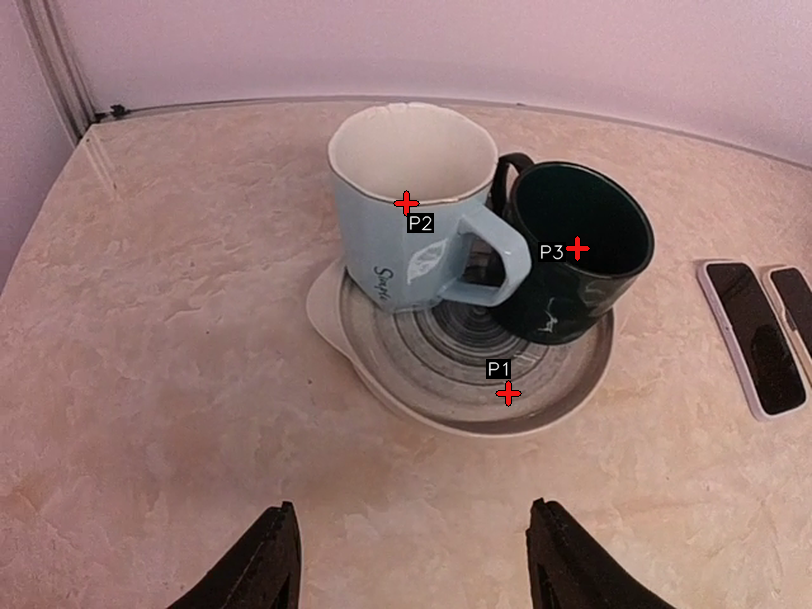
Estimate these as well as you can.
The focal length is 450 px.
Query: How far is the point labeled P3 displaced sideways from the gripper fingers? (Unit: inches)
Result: right 4.6
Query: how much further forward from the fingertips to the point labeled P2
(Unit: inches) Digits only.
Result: 5.0
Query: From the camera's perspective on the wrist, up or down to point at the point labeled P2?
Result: up
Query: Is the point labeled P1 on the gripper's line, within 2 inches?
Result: nope
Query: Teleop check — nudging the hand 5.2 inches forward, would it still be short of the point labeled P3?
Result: yep
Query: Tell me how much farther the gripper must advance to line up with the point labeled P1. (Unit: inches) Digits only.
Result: 6.0
